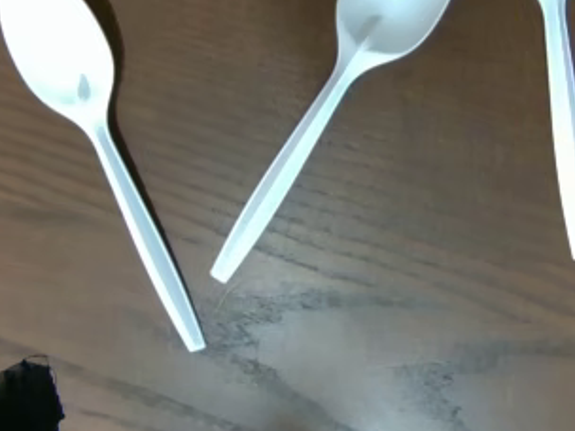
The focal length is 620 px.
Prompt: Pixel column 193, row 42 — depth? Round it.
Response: It's about 0.24m away.

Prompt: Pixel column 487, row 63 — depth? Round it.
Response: It's about 0.23m away.

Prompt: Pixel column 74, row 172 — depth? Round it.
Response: It's about 0.26m away.

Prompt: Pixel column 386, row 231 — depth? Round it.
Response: It's about 0.25m away.

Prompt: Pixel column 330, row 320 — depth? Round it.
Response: It's about 0.26m away.

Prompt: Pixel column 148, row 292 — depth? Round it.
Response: It's about 0.27m away.

